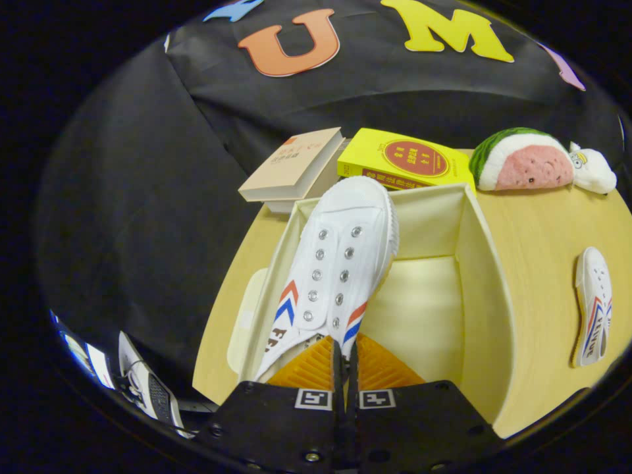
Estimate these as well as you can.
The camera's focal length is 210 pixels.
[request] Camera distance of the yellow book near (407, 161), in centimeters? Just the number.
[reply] 34.4
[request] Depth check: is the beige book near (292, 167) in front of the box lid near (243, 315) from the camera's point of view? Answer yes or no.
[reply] no
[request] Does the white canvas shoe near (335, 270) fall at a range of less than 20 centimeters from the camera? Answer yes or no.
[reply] yes
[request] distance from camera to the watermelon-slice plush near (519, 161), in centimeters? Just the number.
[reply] 22.2
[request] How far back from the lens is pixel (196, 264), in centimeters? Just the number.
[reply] 69.7
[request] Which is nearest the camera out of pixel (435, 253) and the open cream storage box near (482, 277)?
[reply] open cream storage box near (482, 277)
